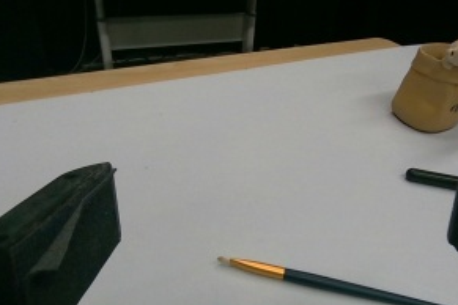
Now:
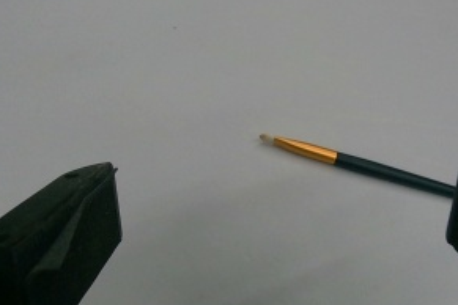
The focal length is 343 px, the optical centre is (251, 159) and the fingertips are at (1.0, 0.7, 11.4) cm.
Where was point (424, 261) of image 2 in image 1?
out of view
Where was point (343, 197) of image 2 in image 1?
out of view
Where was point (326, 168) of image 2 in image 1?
[276, 283]
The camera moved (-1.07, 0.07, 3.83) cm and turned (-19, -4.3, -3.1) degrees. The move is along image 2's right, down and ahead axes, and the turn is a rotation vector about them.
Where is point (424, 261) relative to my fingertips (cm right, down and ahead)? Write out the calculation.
Same point in image 1: out of view, so can't triangulate
Estimated depth ≈ 16.5 cm
Right of the camera = (x - centre x) · depth / focal length = (424 - 251) · 16.5 / 343 = 8.3 cm
Down from the camera = (y - centre y) · depth / focal length = (261 - 159) · 16.5 / 343 = 4.9 cm
Offset = (right, down, depth) - fingertips = (8.3, 4.9, 16.5) - (1.0, 0.7, 11.4) = (7.3, 4.2, 5.1) cm
Would the fingertips close on that exact spot? no
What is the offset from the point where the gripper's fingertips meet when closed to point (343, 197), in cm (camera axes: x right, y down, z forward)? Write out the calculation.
Same point in image 1: out of view, so can't triangulate
Estimated depth ≈ 18.0 cm
Right of the camera = (x - centre x) · depth / focal length = (343 - 251) · 18.0 / 343 = 4.8 cm
Down from the camera = (y - centre y) · depth / focal length = (197 - 159) · 18.0 / 343 = 2.0 cm
Offset = (right, down, depth) - fingertips = (4.8, 2.0, 18.0) - (1.0, 0.7, 11.4) = (3.8, 1.3, 6.6) cm
Would the fingertips close on that exact spot? no
